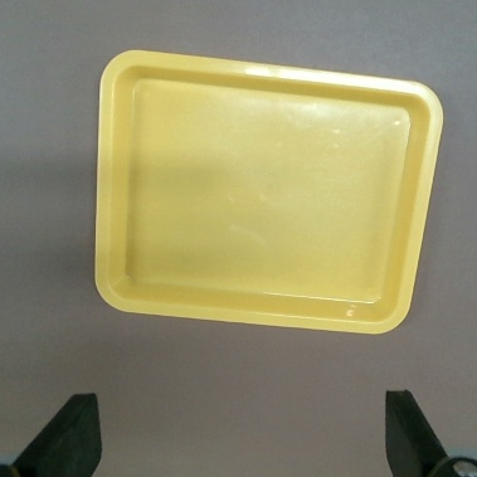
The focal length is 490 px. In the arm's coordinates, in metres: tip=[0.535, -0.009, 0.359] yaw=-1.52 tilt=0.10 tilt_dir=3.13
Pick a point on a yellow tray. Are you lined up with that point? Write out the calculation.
Yellow tray: pixel (264, 189)
Spot straight below the gripper: (263, 207)
Error right in the picture ≈ 0.002 m
Error up in the picture ≈ 0.020 m
Picture right, in the arm's axes = (cos(yaw), sin(yaw)) = (cos(-1.52), sin(-1.52)) = (0.051, -0.999)
Picture up, in the arm's axes = (-sin(yaw), cos(yaw)) = (0.999, 0.051)
Move = error right * picture right + error up * picture up = 0.002 * (0.051, -0.999) + 0.020 * (0.999, 0.051) = (0.020, -0.001) m
Goal = tip + move = (0.535, -0.009) + (0.020, -0.001) = (0.555, -0.010) m
Length of the move = sqrt(0.020^2 + (-0.001)^2) = 0.02002 m
Lined up (within 0.02 m)? 0.02002 >= 0.02, so no
